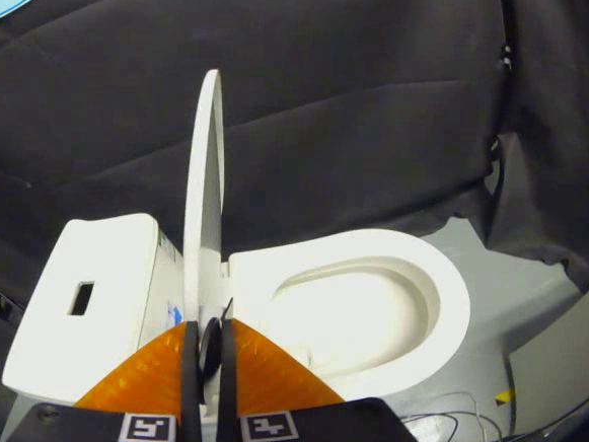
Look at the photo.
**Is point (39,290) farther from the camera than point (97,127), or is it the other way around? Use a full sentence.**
Checking point (39,290) against point (97,127), the farther from the camera turns out to be point (97,127).

